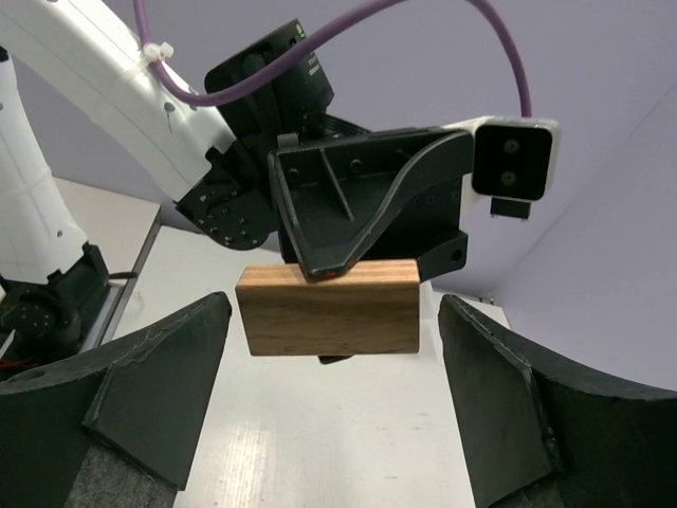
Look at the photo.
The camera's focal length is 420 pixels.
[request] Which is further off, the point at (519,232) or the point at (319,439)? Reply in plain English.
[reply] The point at (519,232).
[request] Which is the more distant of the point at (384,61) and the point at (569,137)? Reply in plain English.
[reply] the point at (569,137)
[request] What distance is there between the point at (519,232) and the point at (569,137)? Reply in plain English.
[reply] approx 20.7cm
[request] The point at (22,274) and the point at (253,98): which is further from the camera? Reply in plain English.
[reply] the point at (22,274)
